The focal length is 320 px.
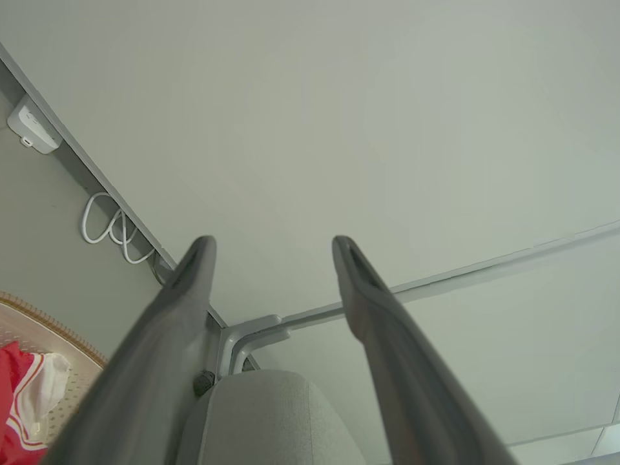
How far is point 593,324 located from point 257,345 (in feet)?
3.425

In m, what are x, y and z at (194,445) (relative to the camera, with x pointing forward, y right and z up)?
(0.623, -0.232, -0.430)

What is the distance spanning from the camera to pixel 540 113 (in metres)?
0.625

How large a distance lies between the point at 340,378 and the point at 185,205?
82.9 cm

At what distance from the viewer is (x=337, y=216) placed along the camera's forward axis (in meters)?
0.737

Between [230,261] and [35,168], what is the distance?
0.454 meters

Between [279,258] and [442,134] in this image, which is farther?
[279,258]

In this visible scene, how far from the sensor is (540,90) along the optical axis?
0.599 m

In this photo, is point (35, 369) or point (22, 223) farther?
point (22, 223)

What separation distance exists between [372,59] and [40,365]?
2.228 ft

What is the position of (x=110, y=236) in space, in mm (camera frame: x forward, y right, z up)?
(704, -469, -10)

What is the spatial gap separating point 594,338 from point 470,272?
585mm

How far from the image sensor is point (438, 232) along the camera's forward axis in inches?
30.81

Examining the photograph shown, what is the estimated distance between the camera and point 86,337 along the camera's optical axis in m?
0.566

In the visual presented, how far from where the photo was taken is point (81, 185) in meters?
0.663

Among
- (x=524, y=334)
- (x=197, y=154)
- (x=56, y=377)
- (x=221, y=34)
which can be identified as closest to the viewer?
(x=56, y=377)

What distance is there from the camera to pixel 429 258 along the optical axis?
32.65 inches

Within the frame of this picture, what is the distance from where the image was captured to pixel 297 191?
69.2 centimetres

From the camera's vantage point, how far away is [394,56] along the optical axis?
549 millimetres

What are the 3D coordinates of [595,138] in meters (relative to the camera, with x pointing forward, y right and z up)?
(0.663, 0.582, 0.192)

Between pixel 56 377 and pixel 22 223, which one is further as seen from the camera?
pixel 22 223

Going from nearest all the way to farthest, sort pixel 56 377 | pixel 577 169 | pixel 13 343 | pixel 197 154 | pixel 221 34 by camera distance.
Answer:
pixel 13 343 < pixel 56 377 < pixel 221 34 < pixel 197 154 < pixel 577 169

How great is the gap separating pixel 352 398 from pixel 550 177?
98.1 cm
